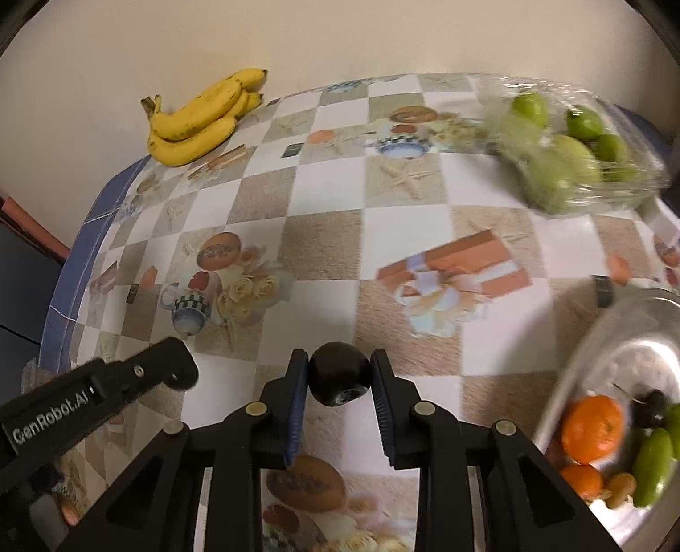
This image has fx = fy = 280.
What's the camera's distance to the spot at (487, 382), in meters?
0.135 m
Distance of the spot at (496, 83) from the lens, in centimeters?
17.1 cm
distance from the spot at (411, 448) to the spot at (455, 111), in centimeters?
30.9 cm
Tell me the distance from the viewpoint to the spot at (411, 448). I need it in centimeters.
6.4 cm
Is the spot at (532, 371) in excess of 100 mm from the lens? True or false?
True
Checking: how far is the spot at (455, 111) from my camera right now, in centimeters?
24.0 cm
